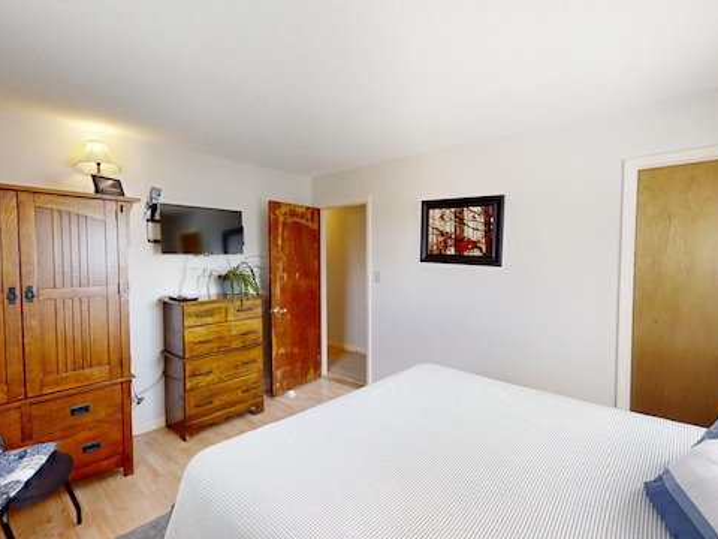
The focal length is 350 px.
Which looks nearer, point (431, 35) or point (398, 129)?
point (431, 35)

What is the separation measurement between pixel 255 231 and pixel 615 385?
3279mm

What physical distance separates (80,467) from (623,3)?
11.4ft

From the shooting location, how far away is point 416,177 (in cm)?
321

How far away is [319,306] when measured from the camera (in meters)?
4.05

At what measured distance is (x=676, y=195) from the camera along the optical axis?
77.7 inches

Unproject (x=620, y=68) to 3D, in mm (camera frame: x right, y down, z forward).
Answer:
(1268, -975, 1642)

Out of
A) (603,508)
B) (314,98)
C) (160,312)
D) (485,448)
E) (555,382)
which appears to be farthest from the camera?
(160,312)

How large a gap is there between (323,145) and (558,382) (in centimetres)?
255

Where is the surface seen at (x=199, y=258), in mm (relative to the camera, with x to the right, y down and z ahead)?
(-1404, -102, 3254)

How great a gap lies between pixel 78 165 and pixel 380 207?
231cm

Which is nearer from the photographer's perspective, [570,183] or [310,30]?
[310,30]

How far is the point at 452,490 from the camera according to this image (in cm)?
105

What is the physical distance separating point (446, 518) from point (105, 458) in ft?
7.55

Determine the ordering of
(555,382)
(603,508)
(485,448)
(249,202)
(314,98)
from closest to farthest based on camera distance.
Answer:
(603,508) → (485,448) → (314,98) → (555,382) → (249,202)

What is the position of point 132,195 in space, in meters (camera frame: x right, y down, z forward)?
(-1.74, -0.58, 2.87)

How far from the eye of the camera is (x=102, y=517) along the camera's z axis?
200 centimetres

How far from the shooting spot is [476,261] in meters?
2.84

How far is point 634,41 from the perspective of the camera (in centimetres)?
142

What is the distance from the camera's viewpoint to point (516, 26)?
4.45ft

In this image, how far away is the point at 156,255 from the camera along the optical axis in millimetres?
3013

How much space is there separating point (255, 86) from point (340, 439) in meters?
1.78
